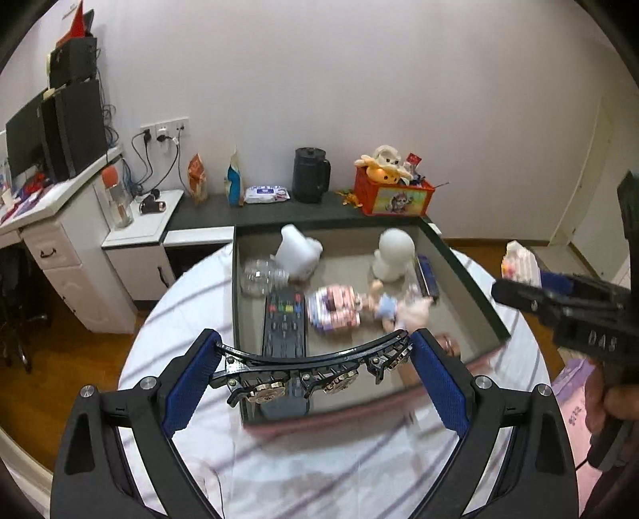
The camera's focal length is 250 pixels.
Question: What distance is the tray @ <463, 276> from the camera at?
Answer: About 27.7 cm.

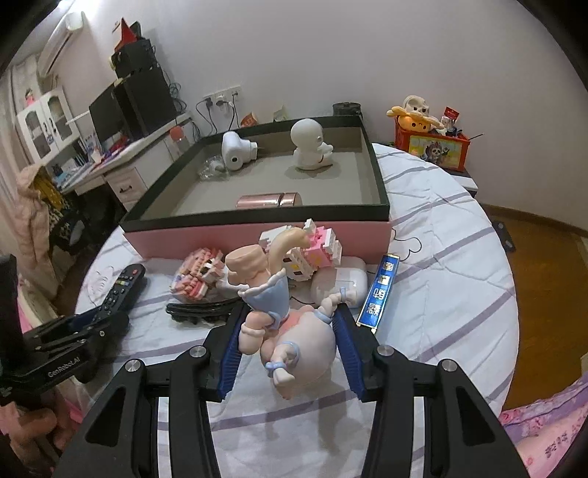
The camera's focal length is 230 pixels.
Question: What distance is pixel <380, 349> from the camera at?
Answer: About 7.3 cm.

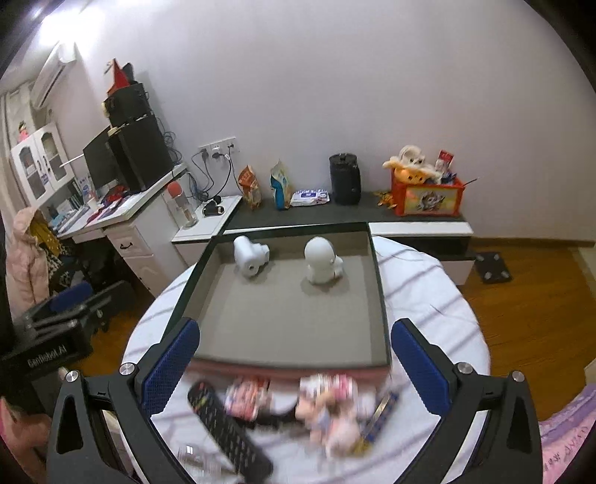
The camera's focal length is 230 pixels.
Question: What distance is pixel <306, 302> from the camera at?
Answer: About 32.8 cm.

